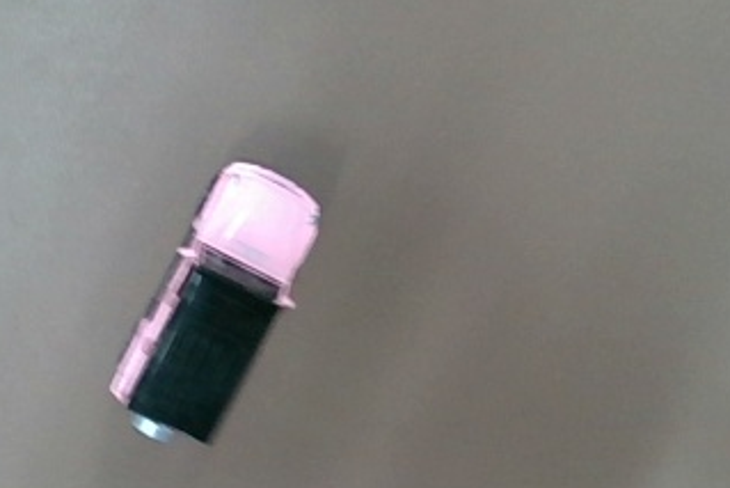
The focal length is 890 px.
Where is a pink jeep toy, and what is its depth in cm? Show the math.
Pixel: (197, 340)
Endpoints: (151, 437), (286, 179)
Size in the image = sqrt((286 - 151)**2 + (437 - 179)**2) = 291 px
Real size ~ 13.2 cm
Depth = focal length * real size / size in the image = 890 * 13.2 / 291 = 40.4 cm
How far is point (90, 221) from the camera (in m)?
0.41
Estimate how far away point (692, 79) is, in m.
0.45
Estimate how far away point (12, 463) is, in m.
0.43
